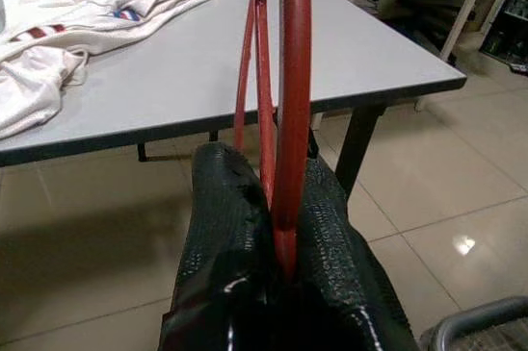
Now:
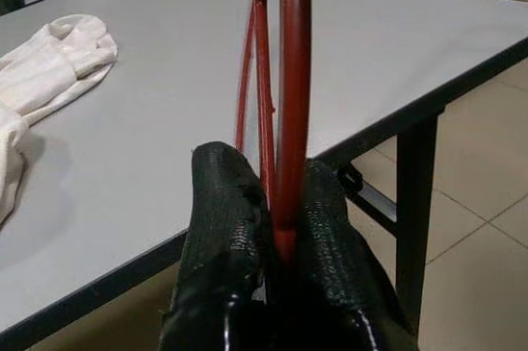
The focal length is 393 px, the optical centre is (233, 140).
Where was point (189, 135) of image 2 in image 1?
[231, 75]
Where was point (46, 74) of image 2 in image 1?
[137, 4]
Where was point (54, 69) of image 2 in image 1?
[143, 2]
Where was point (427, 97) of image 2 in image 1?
[375, 99]
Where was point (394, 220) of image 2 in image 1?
hidden
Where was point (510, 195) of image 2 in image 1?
[425, 219]
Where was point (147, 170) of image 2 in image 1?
[204, 86]
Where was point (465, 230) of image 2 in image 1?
[382, 234]
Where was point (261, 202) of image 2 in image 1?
on the gripper
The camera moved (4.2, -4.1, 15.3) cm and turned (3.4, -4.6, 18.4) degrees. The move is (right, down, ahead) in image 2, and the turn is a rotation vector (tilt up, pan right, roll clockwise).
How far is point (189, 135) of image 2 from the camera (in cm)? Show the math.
Same point in image 1: (231, 75)
Lens distortion: small
Corrected for the turn = (231, 75) rotated by (-3.4, 4.6, -18.4) degrees = (245, 97)
Disparity in x = 245 - 189 = 56 px
Pixels from centre = 245 - 233 = 12 px
Depth = (focal length * move right - pixels from centre * move ahead) / disparity = (393 * 4.2 - 12 * 15.3) / 56 = (1650.6 - 183.6) / 56 = 1467 / 56 = 26.2 cm
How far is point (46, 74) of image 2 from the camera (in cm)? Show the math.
Same point in image 1: (137, 4)
Lens distortion: small
Corrected for the turn = (137, 4) rotated by (-3.4, 4.6, -18.4) degrees = (138, 62)
Disparity in x = 138 - 46 = 92 px
Pixels from centre = 138 - 233 = -95 px
Depth = (focal length * move right - pixels from centre * move ahead) / disparity = (393 * 4.2 - (-95) * 15.3) / 92 = (1650.6 - (-1453.5)) / 92 = 3104.1 / 92 = 33.7 cm
